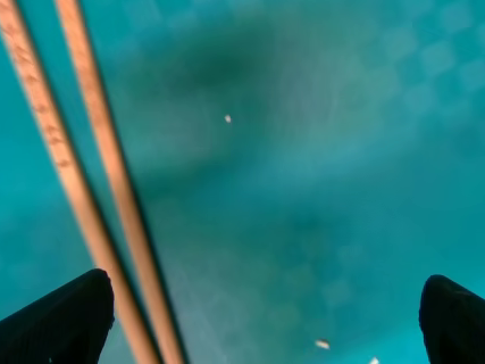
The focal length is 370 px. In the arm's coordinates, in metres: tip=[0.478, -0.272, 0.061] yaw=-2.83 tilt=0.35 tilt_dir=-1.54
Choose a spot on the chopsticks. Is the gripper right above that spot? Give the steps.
Chopsticks: at (75, 171)
Spot straight below the gripper: (252, 225)
Offset right in the picture ≈ -0.069 m
Offset up in the picture ≈ 0.023 m
Picture right, in the arm's axes = (cos(yaw), sin(yaw)) = (cos(-2.83), sin(-2.83)) = (-0.952, -0.307)
Picture up, in the arm's axes = (-sin(yaw), cos(yaw)) = (0.307, -0.952)
Move = offset right × picture right + offset up × picture up = -0.069 × (-0.952, -0.307) + 0.023 × (0.307, -0.952) = (0.073, -0.001) m
Target = tip + move = (0.478, -0.272) + (0.073, -0.001) = (0.551, -0.273) m
Distance to move = √(0.073² + (-0.001)²) = 0.073 m
Lined up (within 0.02 m)? 0.073 ≥ 0.02, so no
